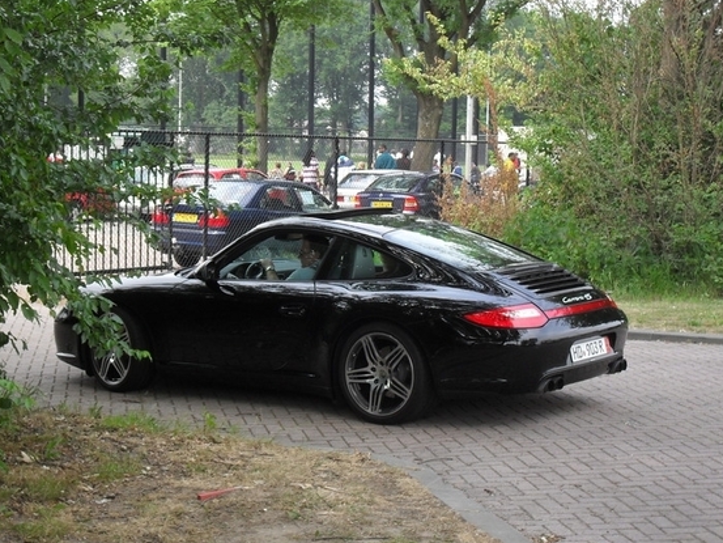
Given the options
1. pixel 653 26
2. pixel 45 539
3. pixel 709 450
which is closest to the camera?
pixel 45 539

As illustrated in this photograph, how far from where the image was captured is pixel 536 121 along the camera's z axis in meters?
18.9

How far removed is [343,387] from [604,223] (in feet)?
30.7

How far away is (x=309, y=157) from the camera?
32.2 metres

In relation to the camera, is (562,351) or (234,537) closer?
(234,537)

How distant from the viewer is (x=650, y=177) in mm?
16884

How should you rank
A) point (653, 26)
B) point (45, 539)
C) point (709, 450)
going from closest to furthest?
point (45, 539) < point (709, 450) < point (653, 26)

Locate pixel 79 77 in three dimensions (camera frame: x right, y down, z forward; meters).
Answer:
(-1.57, -1.08, 6.83)

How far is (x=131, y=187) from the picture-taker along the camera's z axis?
7.07m

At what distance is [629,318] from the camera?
13.9 m

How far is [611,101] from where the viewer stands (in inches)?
676

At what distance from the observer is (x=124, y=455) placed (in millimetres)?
7140

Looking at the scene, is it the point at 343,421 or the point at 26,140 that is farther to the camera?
the point at 343,421

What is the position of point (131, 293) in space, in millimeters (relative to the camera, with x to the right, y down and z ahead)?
(-1815, 175, 9675)

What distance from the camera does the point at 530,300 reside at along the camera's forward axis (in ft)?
27.7

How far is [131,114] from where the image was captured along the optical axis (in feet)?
23.4

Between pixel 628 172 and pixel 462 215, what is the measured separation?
2.97 meters

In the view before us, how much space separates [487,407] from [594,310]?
1.13m

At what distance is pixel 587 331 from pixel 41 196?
13.4ft

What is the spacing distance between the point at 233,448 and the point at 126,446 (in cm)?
65

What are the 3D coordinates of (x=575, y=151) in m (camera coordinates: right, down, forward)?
(3.08, -1.73, 17.62)

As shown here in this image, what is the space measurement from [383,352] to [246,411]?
1.26 metres

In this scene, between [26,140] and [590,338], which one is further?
[590,338]
